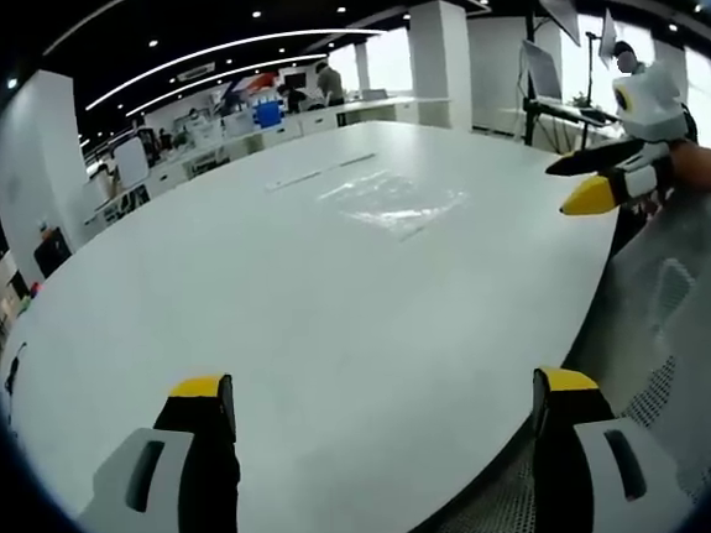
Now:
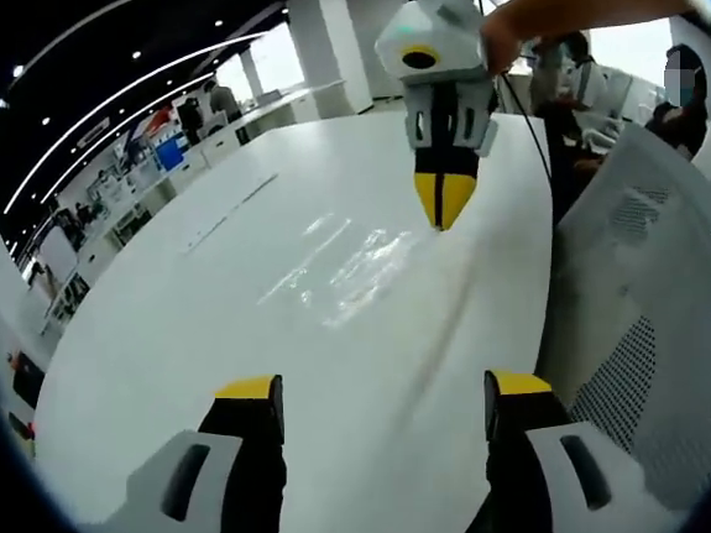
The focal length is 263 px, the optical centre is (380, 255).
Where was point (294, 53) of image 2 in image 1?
[408, 60]
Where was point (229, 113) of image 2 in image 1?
[333, 97]
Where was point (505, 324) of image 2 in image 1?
[549, 313]
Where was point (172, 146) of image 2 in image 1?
[272, 108]
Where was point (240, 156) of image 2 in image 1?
[335, 134]
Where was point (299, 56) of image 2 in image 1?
[412, 64]
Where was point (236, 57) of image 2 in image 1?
[351, 47]
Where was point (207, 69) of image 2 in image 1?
[320, 50]
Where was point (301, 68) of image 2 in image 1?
[411, 76]
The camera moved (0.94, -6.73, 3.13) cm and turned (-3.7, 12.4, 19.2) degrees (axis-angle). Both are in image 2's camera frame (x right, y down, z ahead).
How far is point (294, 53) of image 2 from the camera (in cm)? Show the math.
Match in image 1: (408, 60)
Lens distortion: too large to triangulate
Depth ≈ 362.5 cm
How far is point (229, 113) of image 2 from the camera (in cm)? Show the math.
Match in image 1: (333, 97)
Lens distortion: too large to triangulate
Depth ≈ 303.1 cm
